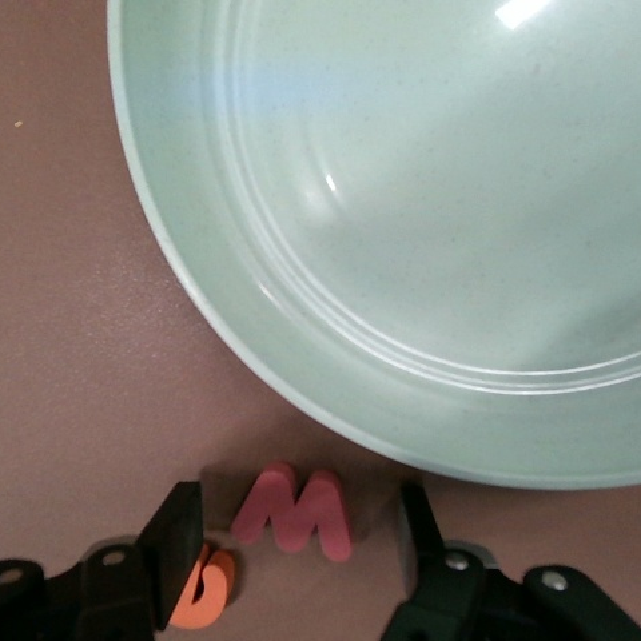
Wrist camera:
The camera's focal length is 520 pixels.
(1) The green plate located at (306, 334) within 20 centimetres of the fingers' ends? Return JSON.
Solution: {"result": true}
